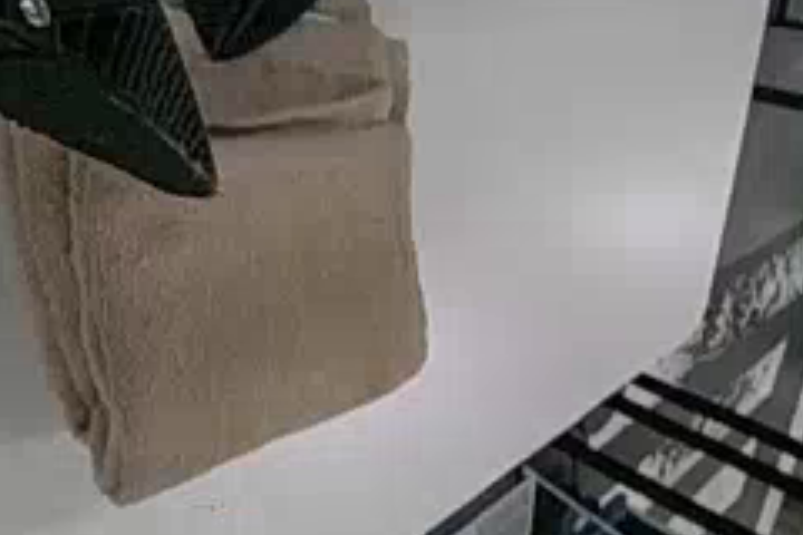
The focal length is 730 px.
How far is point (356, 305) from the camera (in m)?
0.376
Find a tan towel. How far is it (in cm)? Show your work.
Position in the image: (229, 305)
Edges: (29, 280), (407, 211)
Apparent size = √((407 − 29)² + (280 − 211)²) = 384 px
Actual size ≈ 17.3 cm
Distance = focal length × actual size ÷ apparent size = 730 × 17.3 ÷ 384 = 32.9 cm
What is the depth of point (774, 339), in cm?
424.4
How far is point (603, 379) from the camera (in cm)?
73.8
